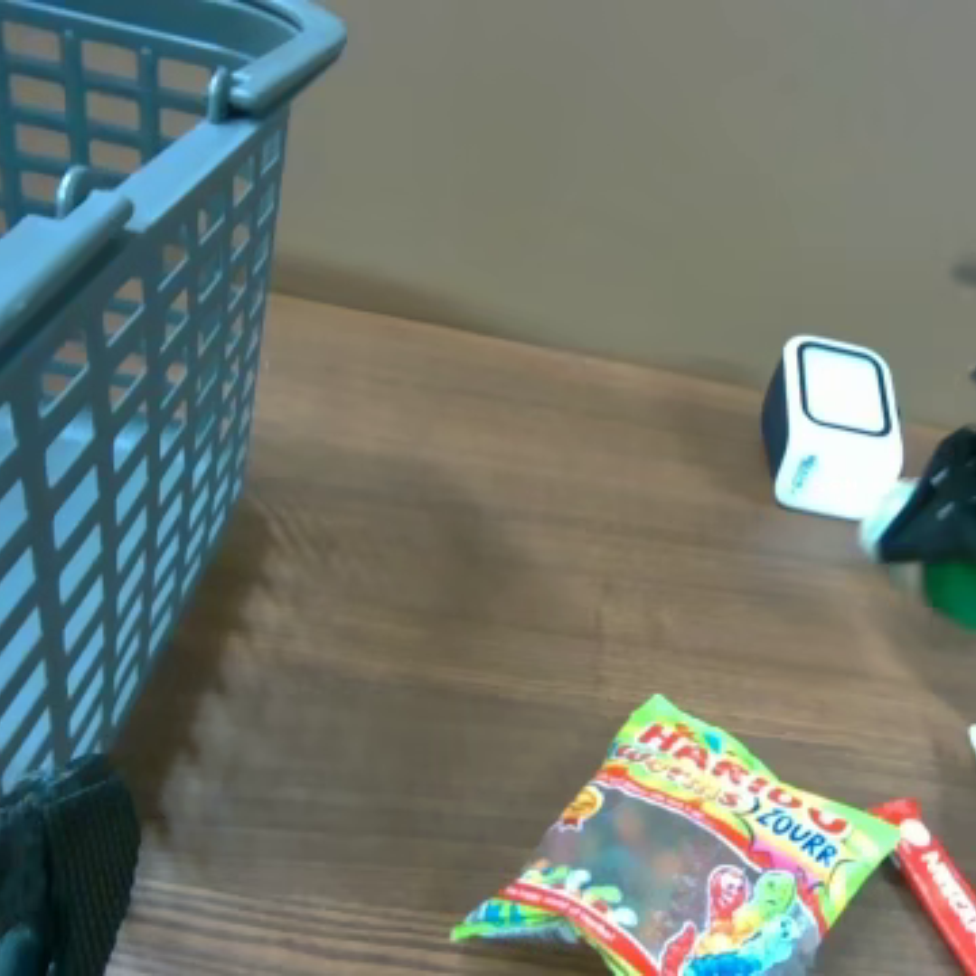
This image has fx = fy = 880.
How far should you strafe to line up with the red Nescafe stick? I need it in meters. 0.167 right
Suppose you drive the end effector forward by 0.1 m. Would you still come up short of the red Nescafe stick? yep
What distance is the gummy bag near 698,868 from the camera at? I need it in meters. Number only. 0.364
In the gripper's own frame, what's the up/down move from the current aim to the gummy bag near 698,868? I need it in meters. 0.230 down
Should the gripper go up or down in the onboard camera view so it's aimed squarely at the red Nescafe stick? down
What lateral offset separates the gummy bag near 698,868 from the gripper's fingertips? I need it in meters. 0.046 right
